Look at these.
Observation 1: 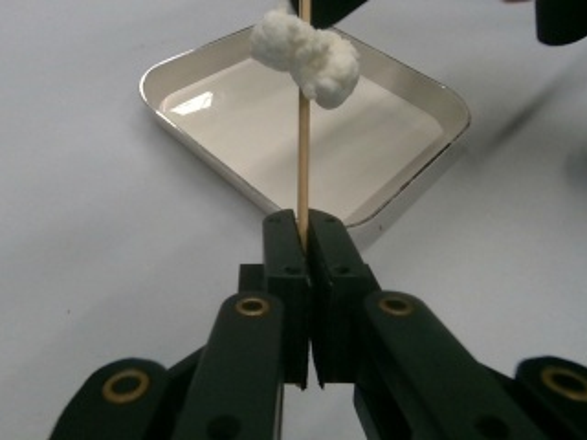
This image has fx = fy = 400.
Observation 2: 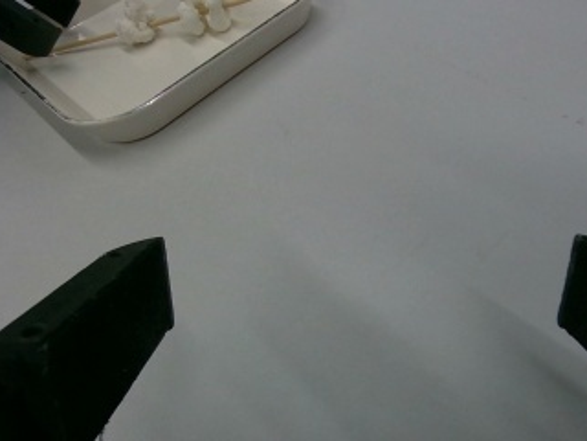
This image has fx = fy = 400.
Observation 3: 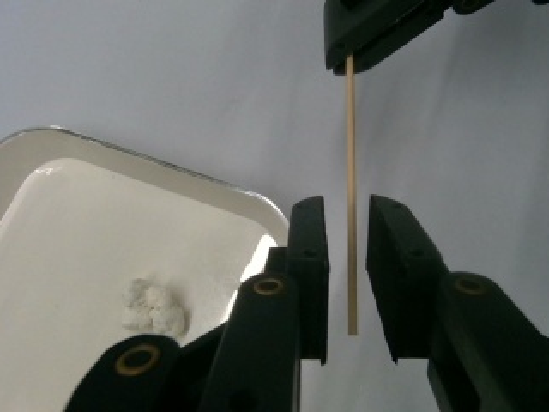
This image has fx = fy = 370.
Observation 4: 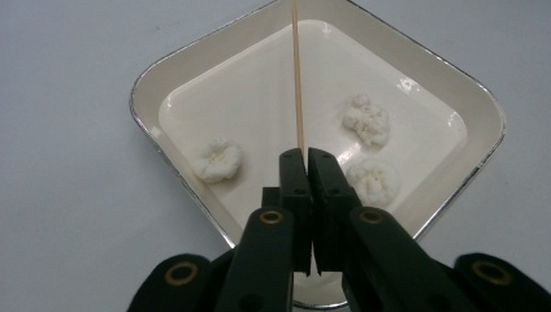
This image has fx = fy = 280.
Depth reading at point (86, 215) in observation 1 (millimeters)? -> 175 mm, roughly.
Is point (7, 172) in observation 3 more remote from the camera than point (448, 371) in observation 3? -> Yes
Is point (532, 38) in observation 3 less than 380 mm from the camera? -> Yes
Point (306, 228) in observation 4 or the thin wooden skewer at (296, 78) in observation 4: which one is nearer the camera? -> Point (306, 228) in observation 4 sits closer.
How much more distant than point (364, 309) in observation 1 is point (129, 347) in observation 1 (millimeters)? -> Just about 73 mm.
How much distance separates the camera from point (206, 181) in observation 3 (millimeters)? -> The camera is 157 mm from point (206, 181) in observation 3.
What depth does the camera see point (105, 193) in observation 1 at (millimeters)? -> I'd say 184 mm.
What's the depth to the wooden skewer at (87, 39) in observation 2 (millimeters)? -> It's about 250 mm away.
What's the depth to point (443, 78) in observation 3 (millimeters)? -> 174 mm.
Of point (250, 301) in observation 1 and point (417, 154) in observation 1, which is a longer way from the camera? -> Point (417, 154) in observation 1 is more distant.
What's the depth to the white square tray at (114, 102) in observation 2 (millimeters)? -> That's 208 mm.
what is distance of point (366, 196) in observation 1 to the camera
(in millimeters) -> Somewhere near 207 mm.
